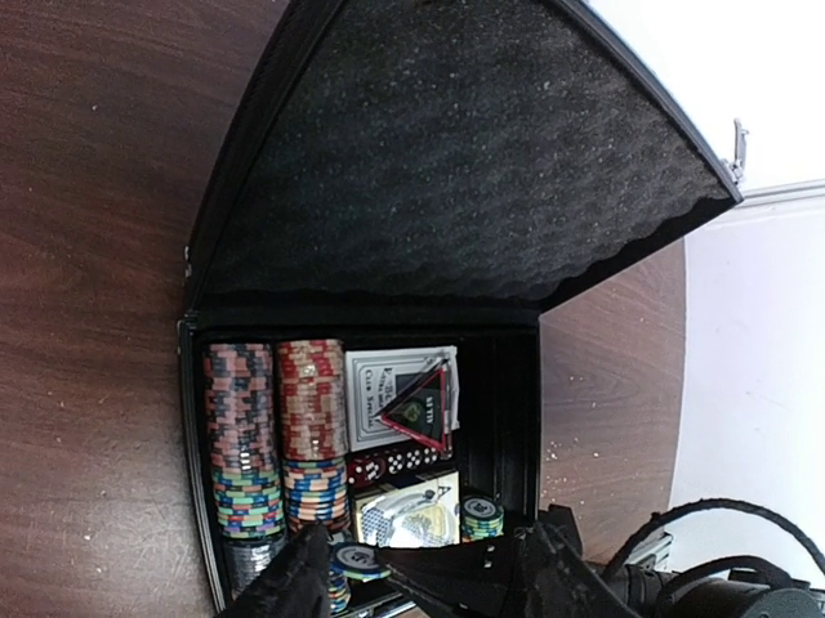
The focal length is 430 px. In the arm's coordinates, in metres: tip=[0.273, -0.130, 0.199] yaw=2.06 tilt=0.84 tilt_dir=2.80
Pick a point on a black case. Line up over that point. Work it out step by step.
Black case: pixel (440, 168)
Going straight down, the gripper lands at: (246, 445)
Offset right in the picture ≈ 0.042 m
Offset up in the picture ≈ 0.121 m
Picture right, in the arm's axes = (cos(yaw), sin(yaw)) = (cos(2.06), sin(2.06)) = (-0.470, 0.883)
Picture up, in the arm's axes = (-sin(yaw), cos(yaw)) = (-0.883, -0.470)
Move = offset right * picture right + offset up * picture up = 0.042 * (-0.470, 0.883) + 0.121 * (-0.883, -0.470) = (-0.127, -0.020) m
New position = tip + move = (0.273, -0.130) + (-0.127, -0.020) = (0.146, -0.150) m
Length of the move = sqrt((-0.127)^2 + (-0.020)^2) = 0.129 m
Lined up to begin with (within 0.02 m)? 0.129 >= 0.02, so no
